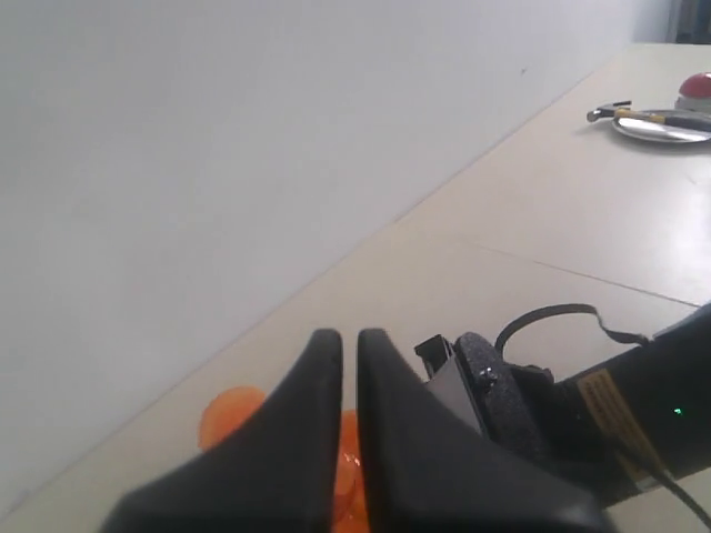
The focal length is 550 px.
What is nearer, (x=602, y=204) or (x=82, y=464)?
(x=82, y=464)

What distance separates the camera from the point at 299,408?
3.18 inches

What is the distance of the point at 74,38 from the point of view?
16.26 inches

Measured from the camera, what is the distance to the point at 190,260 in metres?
0.561

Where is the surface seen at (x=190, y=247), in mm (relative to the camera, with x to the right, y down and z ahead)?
(-165, 5, 556)

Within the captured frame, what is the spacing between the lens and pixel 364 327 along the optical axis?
0.640m

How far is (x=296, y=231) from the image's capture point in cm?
66.3

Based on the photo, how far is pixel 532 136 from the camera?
3.364ft

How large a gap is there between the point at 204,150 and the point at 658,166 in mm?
705

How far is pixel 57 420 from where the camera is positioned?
0.500m

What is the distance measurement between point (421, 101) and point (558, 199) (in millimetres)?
254

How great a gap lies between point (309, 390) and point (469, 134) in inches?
33.99

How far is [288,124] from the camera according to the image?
1.981 ft

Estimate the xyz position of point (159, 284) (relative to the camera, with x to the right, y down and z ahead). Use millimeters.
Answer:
(-191, 42, 541)

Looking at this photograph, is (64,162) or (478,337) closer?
(478,337)

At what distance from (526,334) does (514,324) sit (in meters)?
0.016

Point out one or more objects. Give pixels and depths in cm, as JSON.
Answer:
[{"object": "plate", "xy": [654, 126], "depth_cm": 93.4}]
